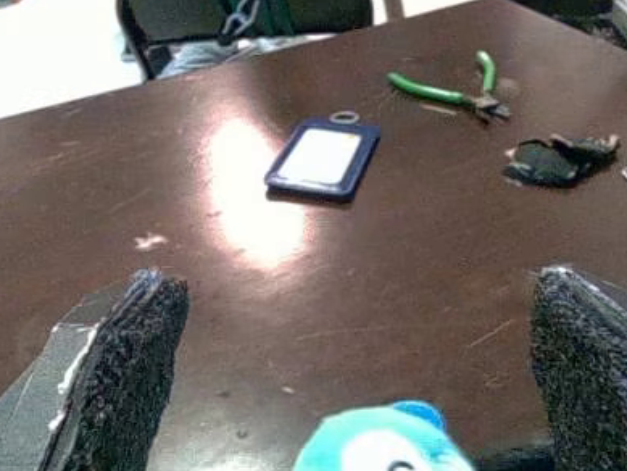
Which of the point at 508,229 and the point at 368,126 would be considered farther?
the point at 368,126

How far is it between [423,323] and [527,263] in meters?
0.085

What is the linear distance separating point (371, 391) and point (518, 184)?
0.215m

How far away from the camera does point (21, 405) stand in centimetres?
7.5

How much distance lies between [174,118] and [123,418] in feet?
1.752

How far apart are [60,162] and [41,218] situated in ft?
0.266

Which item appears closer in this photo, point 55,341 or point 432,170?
point 55,341

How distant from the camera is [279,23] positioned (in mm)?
985

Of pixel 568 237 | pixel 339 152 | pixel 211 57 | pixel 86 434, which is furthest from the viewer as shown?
pixel 211 57

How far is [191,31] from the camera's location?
1000mm

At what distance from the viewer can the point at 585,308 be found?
0.321 feet

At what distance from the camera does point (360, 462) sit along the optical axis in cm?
21.6

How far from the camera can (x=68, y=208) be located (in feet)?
1.603

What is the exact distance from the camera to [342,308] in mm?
387

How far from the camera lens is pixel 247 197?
1.593ft

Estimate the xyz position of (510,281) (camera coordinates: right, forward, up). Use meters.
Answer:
(0.116, 0.397, -0.027)

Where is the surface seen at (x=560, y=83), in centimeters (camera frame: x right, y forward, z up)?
(22.2, 59.8, 13.8)

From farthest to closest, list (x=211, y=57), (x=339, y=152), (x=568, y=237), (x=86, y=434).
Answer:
(x=211, y=57) → (x=339, y=152) → (x=568, y=237) → (x=86, y=434)

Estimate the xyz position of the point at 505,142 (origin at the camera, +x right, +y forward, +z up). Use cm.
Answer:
(15.0, 52.2, 7.3)

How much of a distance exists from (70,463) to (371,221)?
1.282ft

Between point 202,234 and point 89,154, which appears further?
point 89,154

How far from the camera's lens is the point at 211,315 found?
15.26 inches

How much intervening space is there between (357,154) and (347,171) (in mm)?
25
